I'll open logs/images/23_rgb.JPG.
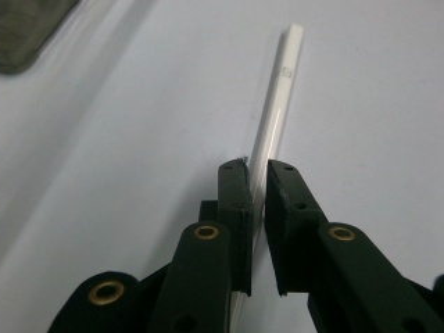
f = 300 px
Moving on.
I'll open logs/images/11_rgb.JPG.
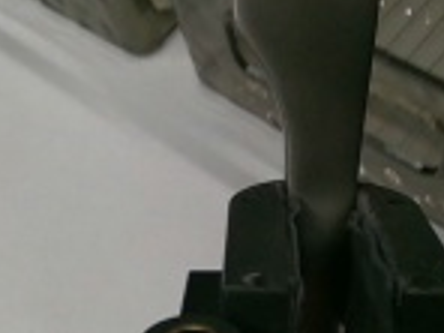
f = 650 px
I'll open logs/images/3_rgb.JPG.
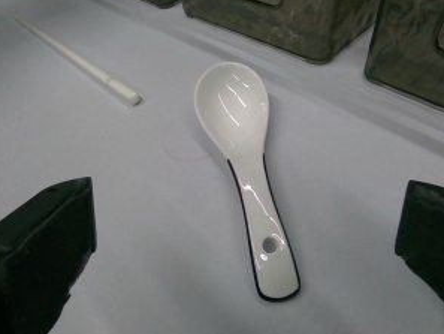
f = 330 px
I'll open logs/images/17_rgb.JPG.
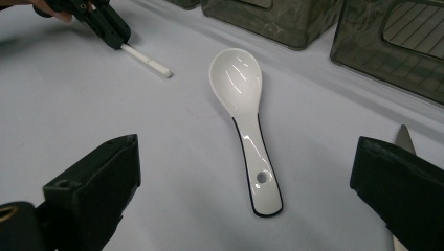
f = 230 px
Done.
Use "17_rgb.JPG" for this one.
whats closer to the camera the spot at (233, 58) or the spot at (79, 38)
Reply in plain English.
That's the spot at (233, 58).

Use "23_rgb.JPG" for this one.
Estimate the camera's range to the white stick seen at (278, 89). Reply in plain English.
134 mm or so.

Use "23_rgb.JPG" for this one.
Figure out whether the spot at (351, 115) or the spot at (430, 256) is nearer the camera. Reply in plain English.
It's the spot at (430, 256).

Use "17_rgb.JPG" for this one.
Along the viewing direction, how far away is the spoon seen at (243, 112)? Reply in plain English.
About 177 mm.

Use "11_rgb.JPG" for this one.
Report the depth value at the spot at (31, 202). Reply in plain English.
It's roughly 259 mm from the lens.

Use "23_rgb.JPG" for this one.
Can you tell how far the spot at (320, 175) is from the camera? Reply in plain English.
123 mm from the camera.

